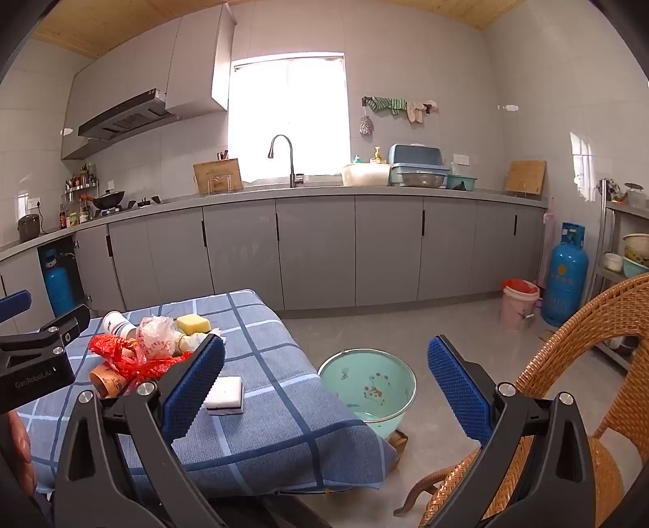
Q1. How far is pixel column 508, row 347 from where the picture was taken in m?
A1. 1.05

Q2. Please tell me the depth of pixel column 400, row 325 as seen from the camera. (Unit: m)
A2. 1.40

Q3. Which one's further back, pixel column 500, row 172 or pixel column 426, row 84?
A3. pixel column 500, row 172

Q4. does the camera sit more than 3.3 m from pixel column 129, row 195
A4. no

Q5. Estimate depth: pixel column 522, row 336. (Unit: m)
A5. 1.11

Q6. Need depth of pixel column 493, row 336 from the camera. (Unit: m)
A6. 1.17

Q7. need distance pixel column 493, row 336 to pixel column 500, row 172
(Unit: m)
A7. 1.63

